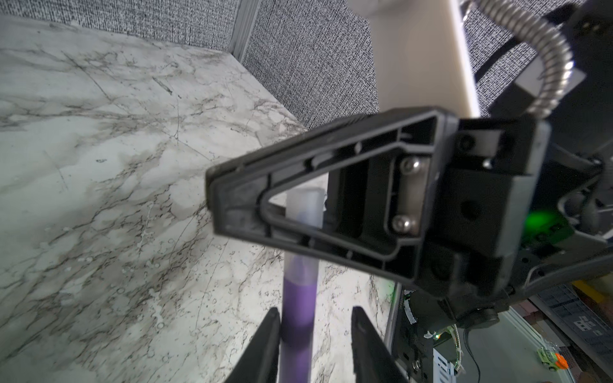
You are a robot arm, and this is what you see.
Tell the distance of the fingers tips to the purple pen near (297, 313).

Around 15 mm.

